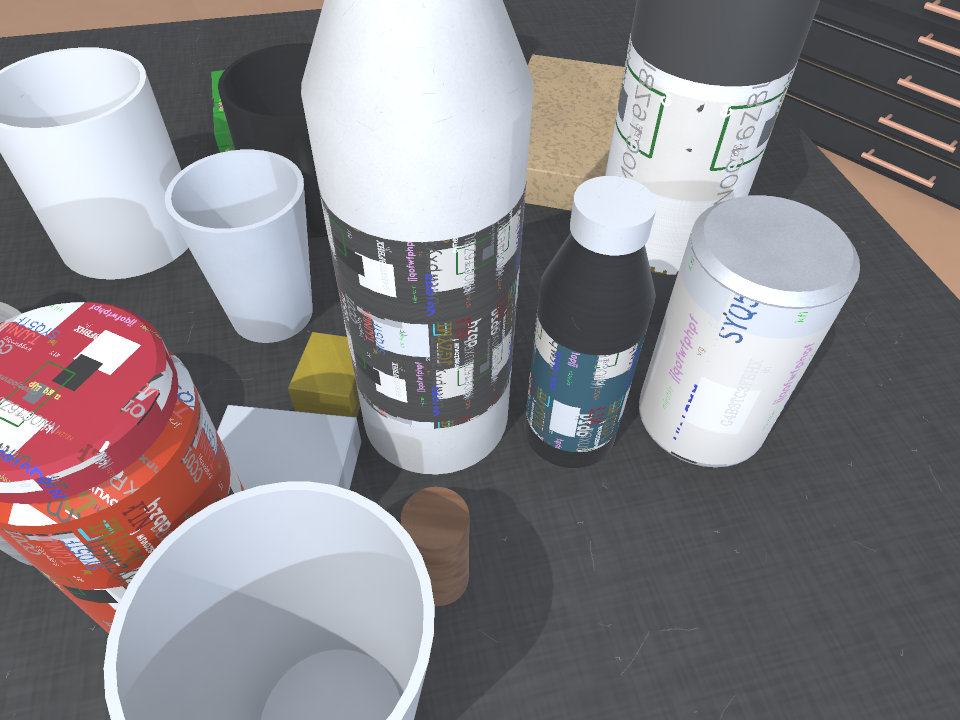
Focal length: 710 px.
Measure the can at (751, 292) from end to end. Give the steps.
True size ~ 13.1 cm
Edge pixels: (662, 447), (803, 204)
Size in pixels = sqrt((803 - 662)**2 + (447 - 204)**2) = 281 px
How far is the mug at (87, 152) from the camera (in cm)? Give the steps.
True size ~ 13.3 cm
Edge pixels: (51, 51), (132, 276)
Size in pixels = sqrt((132 - 51)**2 + (276 - 51)**2) = 239 px
Depth = focal length * true size / size in pixels = 710 * 13.3 / 239 = 39.5 cm
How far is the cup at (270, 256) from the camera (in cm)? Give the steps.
True size ~ 10.0 cm
Edge pixels: (214, 155), (307, 321)
Size in pixels = sqrt((307 - 214)**2 + (321 - 155)**2) = 190 px
Depth = focal length * true size / size in pixels = 710 * 10.0 / 190 = 37.4 cm
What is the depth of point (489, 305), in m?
0.28
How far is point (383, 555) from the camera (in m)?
0.23
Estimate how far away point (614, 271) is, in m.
0.27
